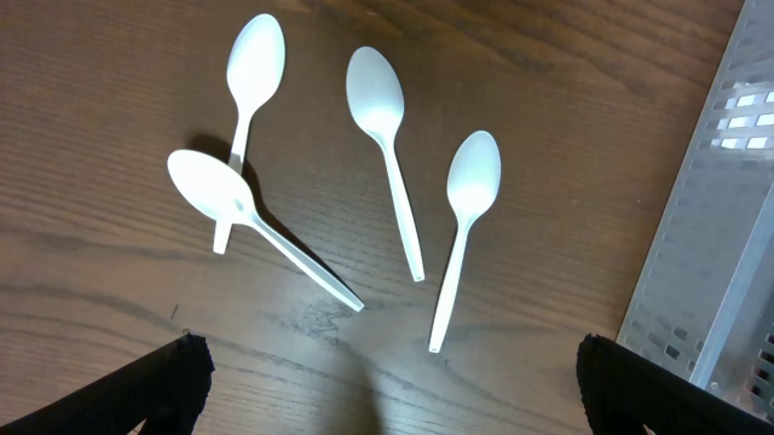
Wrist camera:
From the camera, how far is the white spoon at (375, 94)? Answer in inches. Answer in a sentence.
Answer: The white spoon at (375, 94) appears at a camera distance of 10.5 inches.
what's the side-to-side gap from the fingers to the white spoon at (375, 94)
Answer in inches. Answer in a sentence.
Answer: Taken left-right from the claw, the white spoon at (375, 94) is located 0.4 inches left.
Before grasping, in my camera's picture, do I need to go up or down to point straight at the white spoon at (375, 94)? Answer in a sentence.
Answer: To aim directly at the white spoon at (375, 94), the end effector must shift, in its own camera frame, up.
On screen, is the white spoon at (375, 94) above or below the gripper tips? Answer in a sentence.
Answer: In the image, the white spoon at (375, 94) is above the gripper tips.
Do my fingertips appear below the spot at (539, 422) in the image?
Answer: No.
